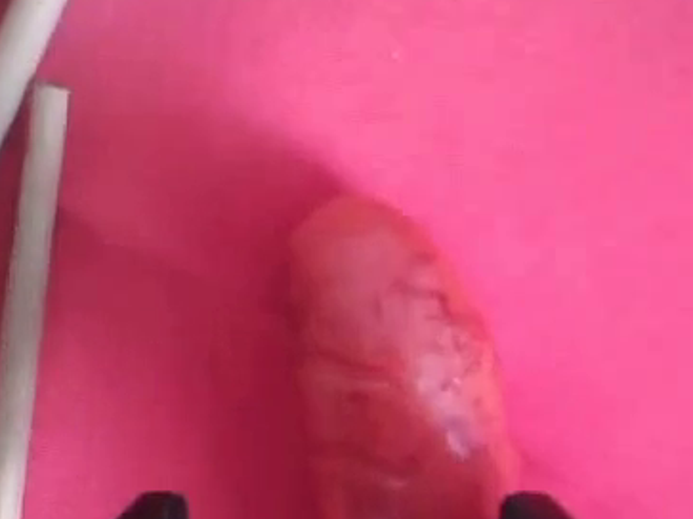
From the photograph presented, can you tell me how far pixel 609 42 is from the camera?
0.13 metres

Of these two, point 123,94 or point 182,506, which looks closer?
point 182,506

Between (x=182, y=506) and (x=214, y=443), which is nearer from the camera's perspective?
(x=182, y=506)

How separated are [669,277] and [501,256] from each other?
24 millimetres

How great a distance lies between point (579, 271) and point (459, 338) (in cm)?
2.7

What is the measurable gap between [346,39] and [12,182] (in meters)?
0.05

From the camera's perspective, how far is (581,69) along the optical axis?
0.13 m

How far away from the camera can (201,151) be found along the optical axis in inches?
5.24

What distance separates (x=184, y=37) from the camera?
0.13m

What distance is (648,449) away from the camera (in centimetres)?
14.2

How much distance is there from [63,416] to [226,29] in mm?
62

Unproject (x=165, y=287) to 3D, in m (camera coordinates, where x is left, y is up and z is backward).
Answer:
(0.027, -0.004, -0.137)

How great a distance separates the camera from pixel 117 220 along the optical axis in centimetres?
13.5

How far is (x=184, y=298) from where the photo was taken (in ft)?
0.45

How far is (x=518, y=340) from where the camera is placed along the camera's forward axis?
0.455 ft

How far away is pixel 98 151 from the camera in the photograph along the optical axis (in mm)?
133

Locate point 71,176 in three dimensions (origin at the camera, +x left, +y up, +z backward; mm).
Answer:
(39, 12, -134)

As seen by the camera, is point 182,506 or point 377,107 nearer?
point 182,506

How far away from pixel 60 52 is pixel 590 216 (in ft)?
0.25

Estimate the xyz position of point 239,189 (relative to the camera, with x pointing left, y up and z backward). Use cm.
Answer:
(1.5, 1.0, -13.4)

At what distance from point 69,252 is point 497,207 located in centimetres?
6.2
